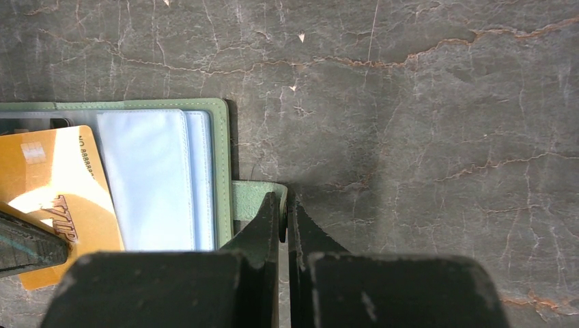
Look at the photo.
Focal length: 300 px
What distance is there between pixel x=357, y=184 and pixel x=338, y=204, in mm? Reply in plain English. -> Estimated: 14 mm.
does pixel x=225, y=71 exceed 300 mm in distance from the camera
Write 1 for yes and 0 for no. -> 0
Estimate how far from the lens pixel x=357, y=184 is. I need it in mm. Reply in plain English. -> Pixel x=357, y=184 sits about 147 mm away.
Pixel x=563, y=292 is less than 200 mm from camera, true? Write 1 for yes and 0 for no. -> 1
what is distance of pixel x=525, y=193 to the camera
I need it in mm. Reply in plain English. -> Around 135 mm.
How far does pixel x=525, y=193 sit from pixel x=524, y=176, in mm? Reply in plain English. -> About 8 mm apart.
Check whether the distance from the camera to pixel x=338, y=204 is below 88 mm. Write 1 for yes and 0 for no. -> 0
